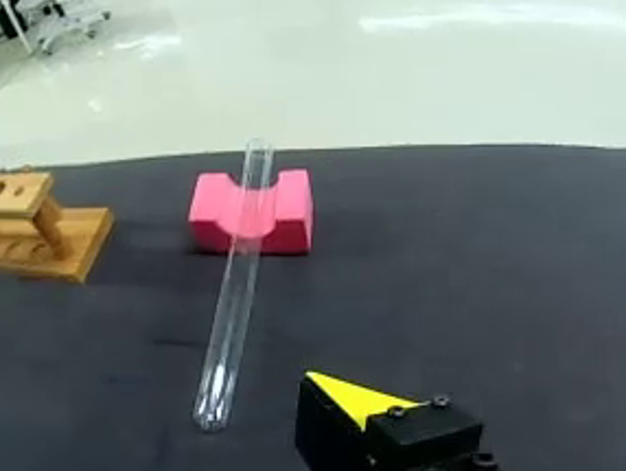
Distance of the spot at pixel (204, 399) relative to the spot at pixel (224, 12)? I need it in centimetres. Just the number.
275.9
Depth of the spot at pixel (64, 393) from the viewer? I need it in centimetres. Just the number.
25.6
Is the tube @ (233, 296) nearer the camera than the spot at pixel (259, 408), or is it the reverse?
spot at pixel (259, 408)
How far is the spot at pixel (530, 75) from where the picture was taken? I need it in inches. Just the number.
72.6
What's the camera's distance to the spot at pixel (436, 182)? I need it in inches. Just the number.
14.0
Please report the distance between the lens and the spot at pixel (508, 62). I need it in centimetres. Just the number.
191.8
